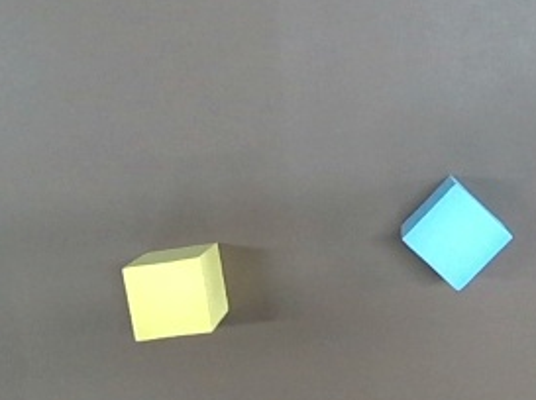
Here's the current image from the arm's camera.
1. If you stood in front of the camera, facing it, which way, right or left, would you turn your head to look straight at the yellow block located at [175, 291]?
right
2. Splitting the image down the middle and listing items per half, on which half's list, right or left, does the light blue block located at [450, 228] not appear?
left
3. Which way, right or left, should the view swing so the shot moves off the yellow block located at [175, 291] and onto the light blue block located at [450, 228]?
right
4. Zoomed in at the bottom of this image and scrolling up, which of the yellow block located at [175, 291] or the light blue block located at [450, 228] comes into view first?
the yellow block
